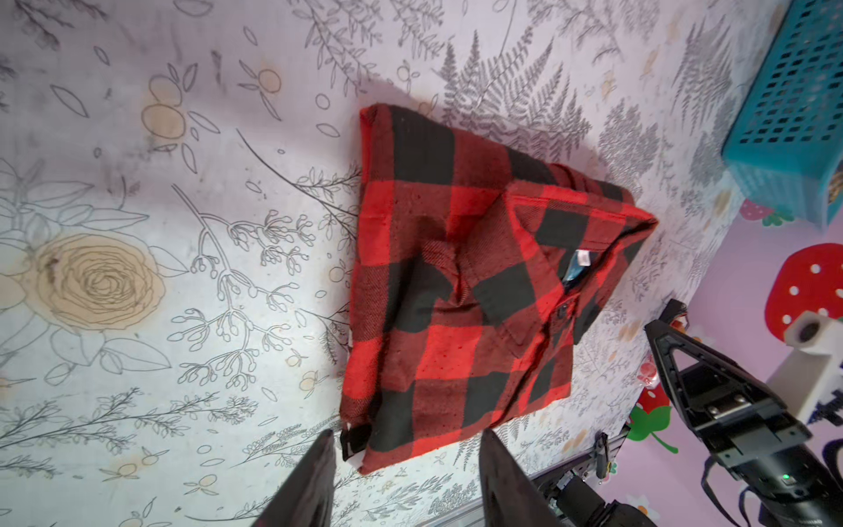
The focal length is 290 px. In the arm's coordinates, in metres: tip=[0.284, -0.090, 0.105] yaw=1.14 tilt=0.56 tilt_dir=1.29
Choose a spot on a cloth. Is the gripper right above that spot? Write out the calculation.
Cloth: at (470, 321)
Where the gripper would land: (319, 308)
Offset right in the image ≈ 0.077 m
Offset up in the image ≈ -0.010 m
Image right, in the arm's axes = (cos(yaw), sin(yaw)) = (cos(1.14), sin(1.14)) = (0.418, 0.909)
Image up, in the arm's axes = (-sin(yaw), cos(yaw)) = (-0.909, 0.418)
Move = offset right × image right + offset up × image up = 0.077 × (0.418, 0.909) + (-0.010) × (-0.909, 0.418) = (0.041, 0.066) m
Target = tip + move = (0.284, -0.090) + (0.041, 0.066) = (0.325, -0.024) m
Length of the move = √(0.041² + 0.066²) = 0.078 m
Lined up (within 0.02 m)? 0.078 ≥ 0.02, so no
